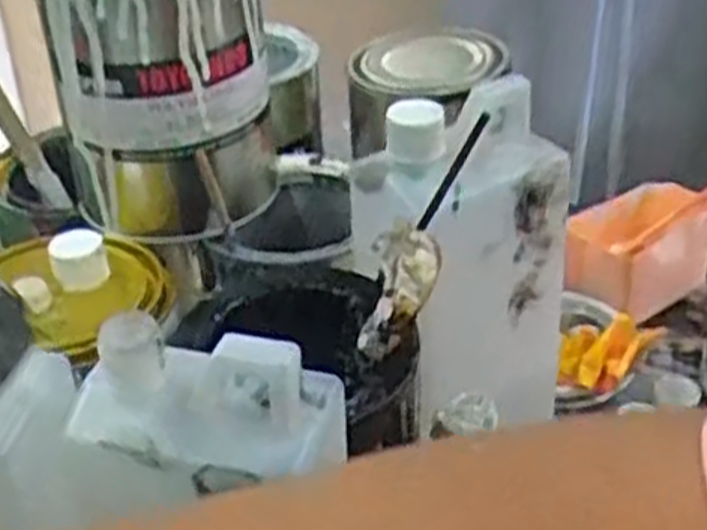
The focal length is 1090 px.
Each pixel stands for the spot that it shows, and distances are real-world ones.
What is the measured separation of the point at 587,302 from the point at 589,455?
0.46m

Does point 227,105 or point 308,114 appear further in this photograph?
point 308,114

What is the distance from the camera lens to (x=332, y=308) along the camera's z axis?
50.8 cm

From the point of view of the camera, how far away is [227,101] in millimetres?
522

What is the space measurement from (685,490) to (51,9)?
1.191 ft

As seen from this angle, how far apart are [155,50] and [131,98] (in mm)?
26

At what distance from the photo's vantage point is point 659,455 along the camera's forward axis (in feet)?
0.92

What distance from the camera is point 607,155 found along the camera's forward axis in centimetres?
198.0

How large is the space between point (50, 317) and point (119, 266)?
0.04m

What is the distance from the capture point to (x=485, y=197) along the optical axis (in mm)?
491

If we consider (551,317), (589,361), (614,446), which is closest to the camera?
(614,446)

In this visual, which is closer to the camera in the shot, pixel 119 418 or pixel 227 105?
pixel 119 418

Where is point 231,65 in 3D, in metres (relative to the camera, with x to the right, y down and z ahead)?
(-0.058, -0.095, 0.518)

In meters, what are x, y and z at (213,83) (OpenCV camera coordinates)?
(-0.066, -0.086, 0.514)

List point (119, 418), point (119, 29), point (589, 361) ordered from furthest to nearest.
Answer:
point (589, 361), point (119, 29), point (119, 418)

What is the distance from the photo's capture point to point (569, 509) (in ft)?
0.82

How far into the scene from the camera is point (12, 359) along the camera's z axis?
0.28 meters

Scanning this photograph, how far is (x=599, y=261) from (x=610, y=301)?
0.03 m

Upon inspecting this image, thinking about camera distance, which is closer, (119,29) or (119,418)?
(119,418)

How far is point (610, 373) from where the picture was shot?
25.68 inches

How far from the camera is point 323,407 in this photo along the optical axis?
40.2 cm

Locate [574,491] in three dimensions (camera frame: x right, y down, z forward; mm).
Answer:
(51, 53, 256)
